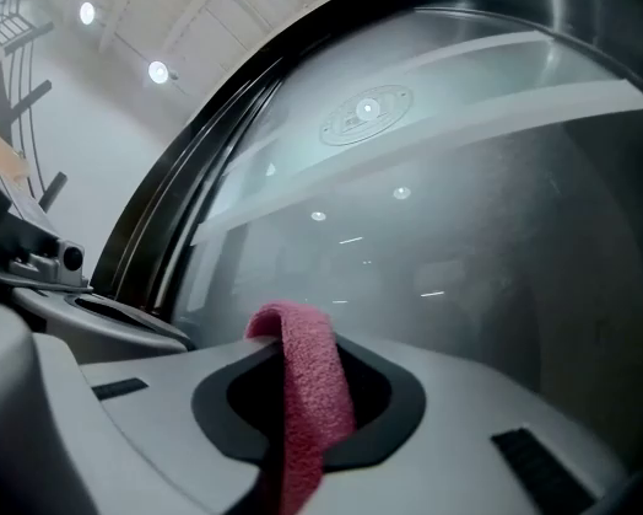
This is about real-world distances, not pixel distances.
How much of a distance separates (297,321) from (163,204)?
308mm

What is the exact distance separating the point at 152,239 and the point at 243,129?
37.5 cm

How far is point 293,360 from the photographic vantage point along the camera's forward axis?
0.243ft

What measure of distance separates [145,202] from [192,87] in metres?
4.657

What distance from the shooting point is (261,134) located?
335mm

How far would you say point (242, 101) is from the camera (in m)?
0.387

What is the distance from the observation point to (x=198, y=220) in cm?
30.3

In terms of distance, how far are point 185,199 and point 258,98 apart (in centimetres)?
44.1

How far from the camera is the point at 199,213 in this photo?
0.307 m

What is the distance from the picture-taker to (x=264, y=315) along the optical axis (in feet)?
0.331

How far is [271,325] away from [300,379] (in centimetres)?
4.1

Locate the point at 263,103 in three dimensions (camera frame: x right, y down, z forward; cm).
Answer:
(-19.0, -49.5, 46.4)

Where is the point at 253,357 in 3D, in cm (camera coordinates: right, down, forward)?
(-2.7, 4.1, 6.9)

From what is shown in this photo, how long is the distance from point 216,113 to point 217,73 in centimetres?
445.0

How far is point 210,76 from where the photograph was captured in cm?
263.2

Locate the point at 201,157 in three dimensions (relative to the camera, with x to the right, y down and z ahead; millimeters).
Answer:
(-241, -194, 297)

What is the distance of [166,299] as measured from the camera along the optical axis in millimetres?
253

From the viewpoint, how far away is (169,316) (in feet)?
0.788
